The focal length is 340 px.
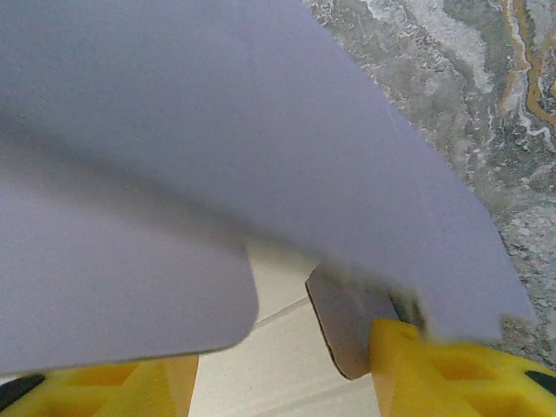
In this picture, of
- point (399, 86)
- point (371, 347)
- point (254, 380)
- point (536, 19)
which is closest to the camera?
point (371, 347)

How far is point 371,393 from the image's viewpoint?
0.421 ft

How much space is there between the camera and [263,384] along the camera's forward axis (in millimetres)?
161

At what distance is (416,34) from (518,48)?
4.0cm

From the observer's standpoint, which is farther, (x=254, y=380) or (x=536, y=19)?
(x=254, y=380)

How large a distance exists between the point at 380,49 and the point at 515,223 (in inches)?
3.71

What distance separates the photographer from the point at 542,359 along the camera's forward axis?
9.9cm

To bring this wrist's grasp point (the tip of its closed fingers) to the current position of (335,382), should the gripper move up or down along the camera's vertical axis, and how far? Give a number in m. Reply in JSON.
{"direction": "down", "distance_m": 0.036}

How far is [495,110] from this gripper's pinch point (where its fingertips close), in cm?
10.6

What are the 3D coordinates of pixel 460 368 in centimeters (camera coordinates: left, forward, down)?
(-3.9, 7.2, 3.4)

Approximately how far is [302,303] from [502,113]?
10.9 centimetres

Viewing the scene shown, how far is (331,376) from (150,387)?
0.096 metres

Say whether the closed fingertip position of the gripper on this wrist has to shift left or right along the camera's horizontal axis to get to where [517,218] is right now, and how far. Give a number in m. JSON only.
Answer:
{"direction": "right", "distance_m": 0.076}

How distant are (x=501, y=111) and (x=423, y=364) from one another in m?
0.096

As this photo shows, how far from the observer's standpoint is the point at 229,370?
177 millimetres

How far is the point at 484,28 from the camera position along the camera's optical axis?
12.6 centimetres

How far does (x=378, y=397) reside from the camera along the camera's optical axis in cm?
8.8

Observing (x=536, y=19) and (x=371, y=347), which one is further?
(x=536, y=19)

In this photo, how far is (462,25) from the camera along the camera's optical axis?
13.1 cm

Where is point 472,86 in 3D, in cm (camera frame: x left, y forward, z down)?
(-7.2, 12.5, -4.6)

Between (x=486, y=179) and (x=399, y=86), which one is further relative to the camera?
(x=399, y=86)

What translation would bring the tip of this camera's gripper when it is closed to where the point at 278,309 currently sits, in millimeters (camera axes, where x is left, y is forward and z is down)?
(1, 70, 13)

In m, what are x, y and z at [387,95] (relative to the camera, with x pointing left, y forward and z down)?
(-0.047, 0.147, -0.049)

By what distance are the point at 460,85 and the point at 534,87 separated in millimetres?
23

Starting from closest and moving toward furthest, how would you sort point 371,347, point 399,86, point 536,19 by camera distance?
point 371,347 < point 536,19 < point 399,86

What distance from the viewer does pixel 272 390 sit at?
0.157m

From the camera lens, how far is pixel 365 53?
15.8 centimetres
